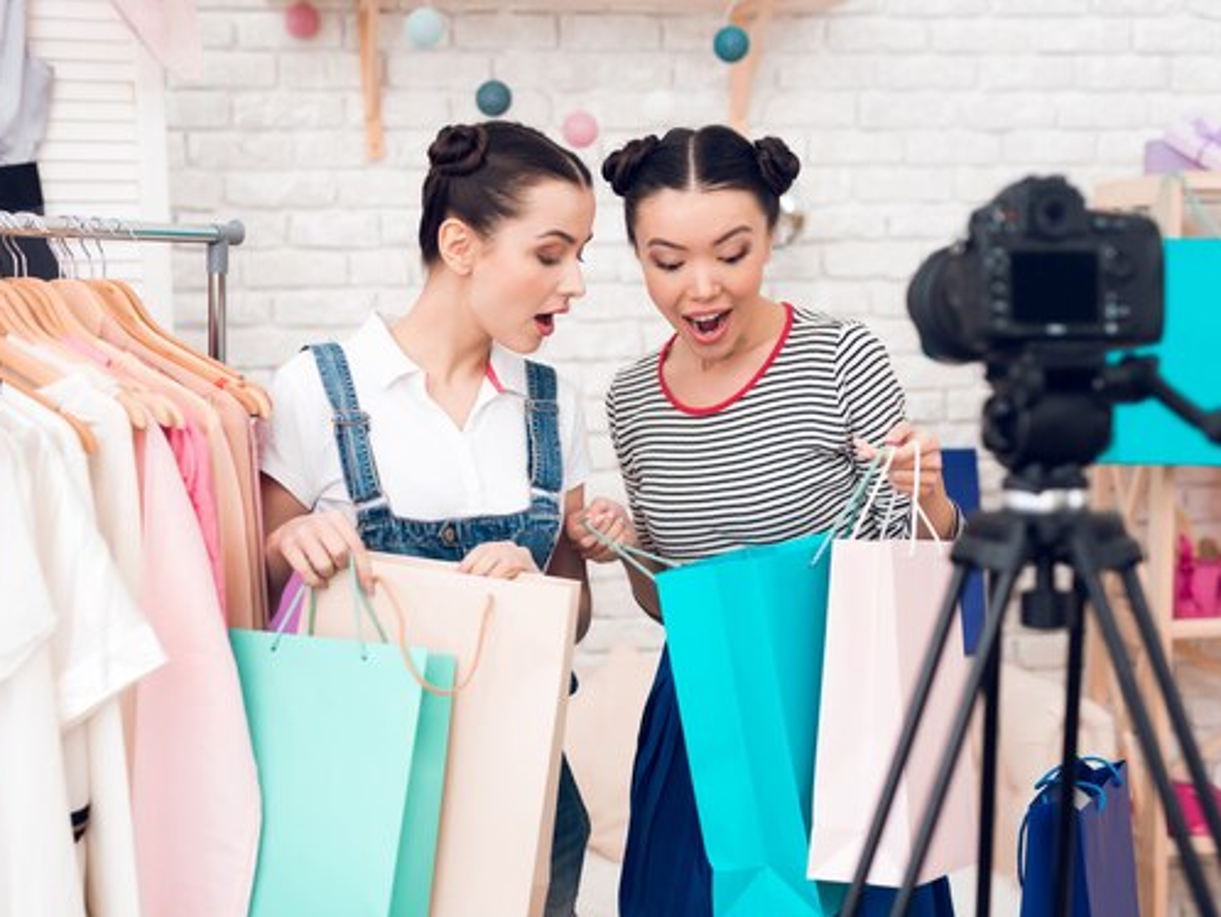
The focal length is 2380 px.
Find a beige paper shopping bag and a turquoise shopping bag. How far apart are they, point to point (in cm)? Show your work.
Beige paper shopping bag: pixel (878, 704), depth ≈ 253.1 cm
Turquoise shopping bag: pixel (342, 817), depth ≈ 239.7 cm
Difference in the image plane ≈ 57.1 cm
Depth difference = 253.1 − 239.7 = 13.4 cm
Distance = √(difference in the image plane² + depth difference²) = √(57.1² + 13.4²) = 58.7 cm
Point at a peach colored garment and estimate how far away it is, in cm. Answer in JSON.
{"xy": [187, 744], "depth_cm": 239.0}
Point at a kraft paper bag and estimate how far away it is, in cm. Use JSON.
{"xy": [486, 736], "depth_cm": 244.5}
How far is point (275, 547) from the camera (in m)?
2.591
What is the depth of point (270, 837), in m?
2.413
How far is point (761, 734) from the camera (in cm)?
255.6
